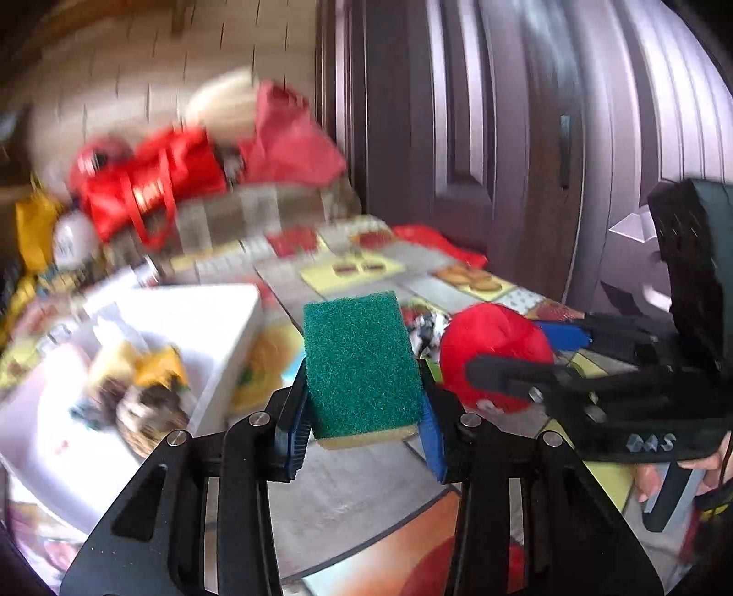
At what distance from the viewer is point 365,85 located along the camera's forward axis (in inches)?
27.40

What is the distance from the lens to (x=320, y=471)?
0.158 metres

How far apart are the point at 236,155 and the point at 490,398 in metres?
0.947

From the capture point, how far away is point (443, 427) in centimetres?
7.4

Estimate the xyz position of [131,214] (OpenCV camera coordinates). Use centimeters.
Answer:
(-56.1, -20.8, 48.8)

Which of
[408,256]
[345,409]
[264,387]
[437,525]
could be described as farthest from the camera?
[408,256]

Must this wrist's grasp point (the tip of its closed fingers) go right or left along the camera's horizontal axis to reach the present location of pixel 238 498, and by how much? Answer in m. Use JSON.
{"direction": "left", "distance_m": 0.027}

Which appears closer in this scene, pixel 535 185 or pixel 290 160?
pixel 535 185

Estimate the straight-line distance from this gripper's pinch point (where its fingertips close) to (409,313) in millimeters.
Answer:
216

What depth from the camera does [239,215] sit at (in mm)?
682

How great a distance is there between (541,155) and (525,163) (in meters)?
0.157

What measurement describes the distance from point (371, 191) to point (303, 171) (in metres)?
0.246

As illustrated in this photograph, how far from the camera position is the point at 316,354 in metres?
0.105

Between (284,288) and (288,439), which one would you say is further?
(284,288)

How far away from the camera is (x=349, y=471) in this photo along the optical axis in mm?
159

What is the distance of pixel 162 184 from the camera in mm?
512

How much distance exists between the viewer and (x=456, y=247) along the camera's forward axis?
0.819 metres

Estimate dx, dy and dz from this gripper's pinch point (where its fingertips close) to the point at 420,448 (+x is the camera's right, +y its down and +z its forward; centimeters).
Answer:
(4.0, 6.8, 4.3)

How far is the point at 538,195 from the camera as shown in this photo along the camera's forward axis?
0.447 meters

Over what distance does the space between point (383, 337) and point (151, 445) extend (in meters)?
0.173

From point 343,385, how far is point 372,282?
1.074 ft

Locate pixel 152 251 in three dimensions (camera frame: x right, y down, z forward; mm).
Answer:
(-546, -126, 576)

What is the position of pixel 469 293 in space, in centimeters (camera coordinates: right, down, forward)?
(15.0, -1.0, 37.6)

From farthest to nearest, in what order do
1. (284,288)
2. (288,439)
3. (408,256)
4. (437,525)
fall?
(408,256), (284,288), (437,525), (288,439)

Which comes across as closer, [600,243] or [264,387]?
[264,387]

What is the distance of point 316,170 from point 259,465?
0.764 meters

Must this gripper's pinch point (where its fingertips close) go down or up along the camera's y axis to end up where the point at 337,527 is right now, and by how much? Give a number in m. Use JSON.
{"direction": "down", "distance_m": 0.095}
